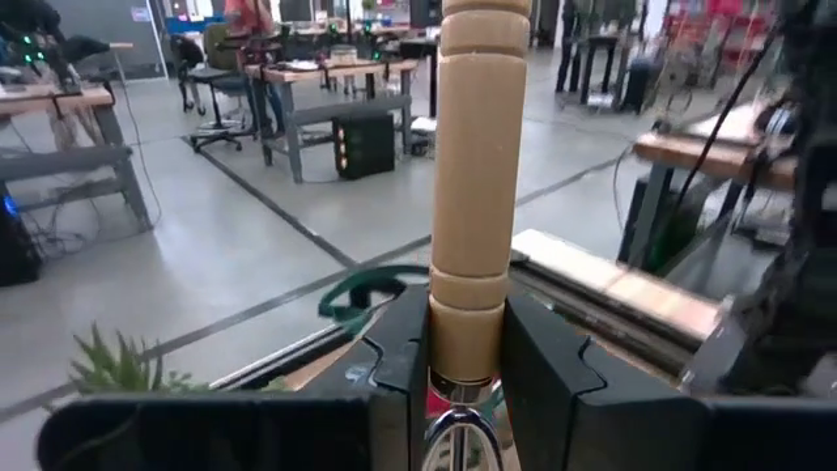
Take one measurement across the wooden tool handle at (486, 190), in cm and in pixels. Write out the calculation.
True size ≈ 1.5 cm
Opposite edges: (435, 188), (515, 192)
Size in the image = √((515 − 435)² + (192 − 188)²) = 80 px
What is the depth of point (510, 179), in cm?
8.1
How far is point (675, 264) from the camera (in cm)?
191.9
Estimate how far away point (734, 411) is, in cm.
3.6
